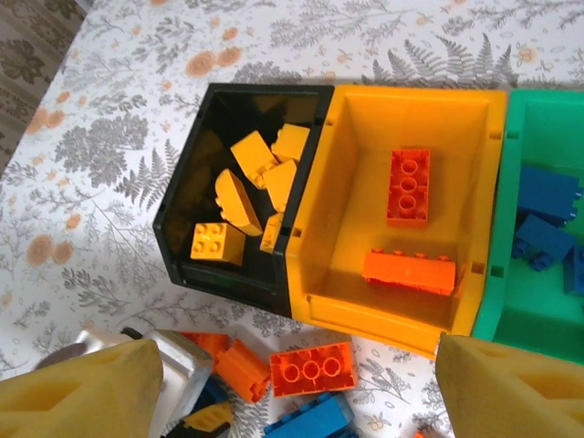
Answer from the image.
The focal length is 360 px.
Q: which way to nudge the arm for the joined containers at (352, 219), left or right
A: right
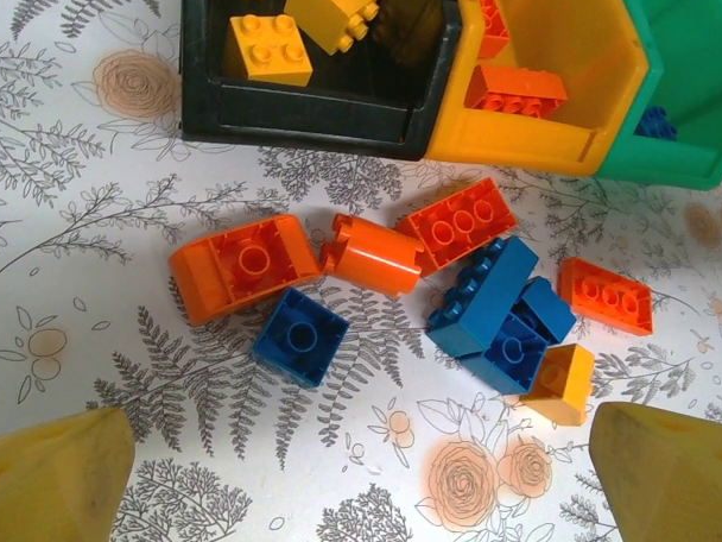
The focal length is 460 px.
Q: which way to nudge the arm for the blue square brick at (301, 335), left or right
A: left
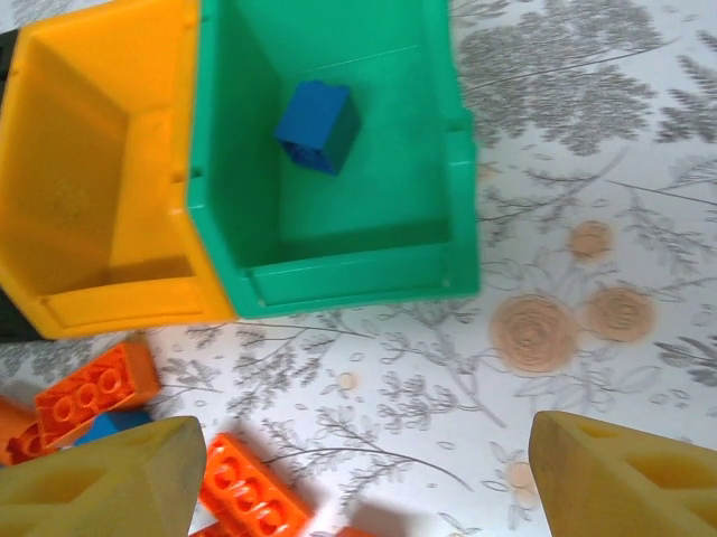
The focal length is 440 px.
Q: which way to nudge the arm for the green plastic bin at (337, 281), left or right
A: left
